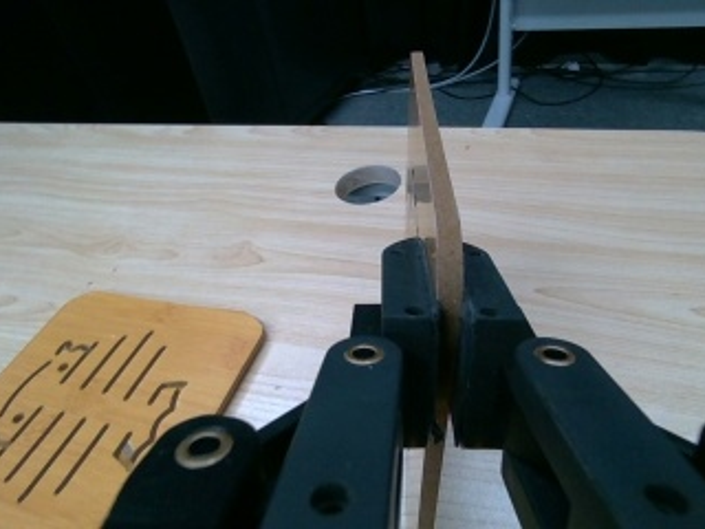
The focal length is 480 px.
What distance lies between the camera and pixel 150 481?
5.4 cm

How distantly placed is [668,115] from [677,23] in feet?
0.864

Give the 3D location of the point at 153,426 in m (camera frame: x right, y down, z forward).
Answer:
(-0.095, 0.078, 0.236)

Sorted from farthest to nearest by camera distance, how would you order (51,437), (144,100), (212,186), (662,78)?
(662,78) → (144,100) → (212,186) → (51,437)

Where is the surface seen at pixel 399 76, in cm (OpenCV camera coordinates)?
(19.9, -78.1, 197.2)

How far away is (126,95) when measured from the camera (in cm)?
146.2

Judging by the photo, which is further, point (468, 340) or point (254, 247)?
point (254, 247)

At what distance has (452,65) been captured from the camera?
6.280 feet

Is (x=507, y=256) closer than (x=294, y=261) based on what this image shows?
Yes

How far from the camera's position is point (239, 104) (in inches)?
59.47

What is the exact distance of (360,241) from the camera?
316 millimetres

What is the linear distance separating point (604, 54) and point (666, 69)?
22.8 centimetres

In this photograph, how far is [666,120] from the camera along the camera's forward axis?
4.622 feet

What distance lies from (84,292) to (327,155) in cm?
20.5

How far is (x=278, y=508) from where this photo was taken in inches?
1.89

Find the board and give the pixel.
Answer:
(432,199)

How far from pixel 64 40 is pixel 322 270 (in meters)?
1.406

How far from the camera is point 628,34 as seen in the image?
1660 mm
